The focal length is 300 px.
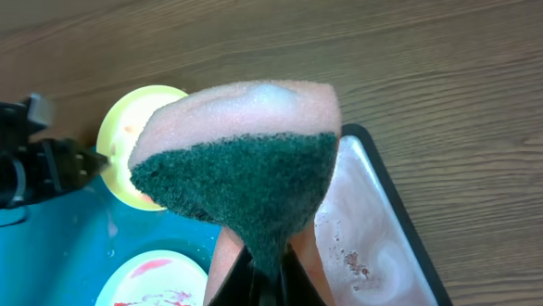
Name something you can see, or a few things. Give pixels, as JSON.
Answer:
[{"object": "sponge", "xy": [237, 168]}]

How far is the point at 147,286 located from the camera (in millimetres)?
420

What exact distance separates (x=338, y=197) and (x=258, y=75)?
0.227m

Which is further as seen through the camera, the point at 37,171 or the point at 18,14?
the point at 18,14

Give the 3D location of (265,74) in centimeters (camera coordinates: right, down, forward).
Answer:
(-1.0, -12.5, 47.9)

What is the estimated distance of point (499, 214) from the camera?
388 mm

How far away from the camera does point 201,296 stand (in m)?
0.402

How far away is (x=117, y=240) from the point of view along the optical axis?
1.482 ft

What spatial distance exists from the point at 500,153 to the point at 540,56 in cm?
15.6

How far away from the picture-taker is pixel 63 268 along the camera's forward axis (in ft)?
1.490

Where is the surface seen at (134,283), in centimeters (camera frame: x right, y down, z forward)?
(-19.4, 18.5, 42.4)

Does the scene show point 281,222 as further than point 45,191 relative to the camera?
No

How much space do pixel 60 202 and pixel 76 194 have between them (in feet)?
0.098

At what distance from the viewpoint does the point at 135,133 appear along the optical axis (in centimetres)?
46.4

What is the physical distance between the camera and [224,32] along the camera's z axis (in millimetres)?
508

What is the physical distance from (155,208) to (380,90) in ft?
1.242

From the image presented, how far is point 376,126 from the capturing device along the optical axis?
1.429ft
